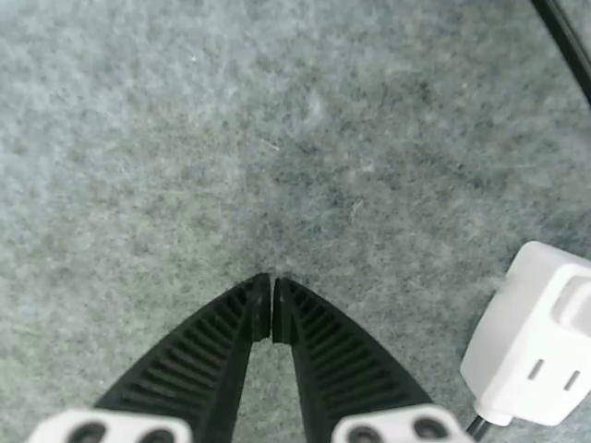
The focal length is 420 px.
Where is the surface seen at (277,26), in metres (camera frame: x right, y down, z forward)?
(-0.007, -0.049, 0.105)

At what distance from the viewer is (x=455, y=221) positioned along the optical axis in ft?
0.405

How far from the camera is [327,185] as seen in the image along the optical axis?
0.388ft

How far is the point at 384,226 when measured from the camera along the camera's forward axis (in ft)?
0.404

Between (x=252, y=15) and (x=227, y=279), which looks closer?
(x=252, y=15)

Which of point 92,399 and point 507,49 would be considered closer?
point 507,49

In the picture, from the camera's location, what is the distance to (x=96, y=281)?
0.123 meters

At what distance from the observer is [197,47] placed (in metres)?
0.106

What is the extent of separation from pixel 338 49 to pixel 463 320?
91 mm

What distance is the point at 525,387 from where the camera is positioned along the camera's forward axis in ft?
0.389

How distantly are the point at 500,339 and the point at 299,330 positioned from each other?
61 mm

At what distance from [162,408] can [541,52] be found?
12.5 centimetres

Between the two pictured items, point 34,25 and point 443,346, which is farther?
point 443,346

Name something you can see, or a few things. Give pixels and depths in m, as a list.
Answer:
- white socket block (536,346): 0.115 m

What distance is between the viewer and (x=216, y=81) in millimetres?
109

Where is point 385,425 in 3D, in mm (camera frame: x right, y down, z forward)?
(14, 36, 74)

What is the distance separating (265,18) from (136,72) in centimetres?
3.6

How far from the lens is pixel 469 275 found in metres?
0.129
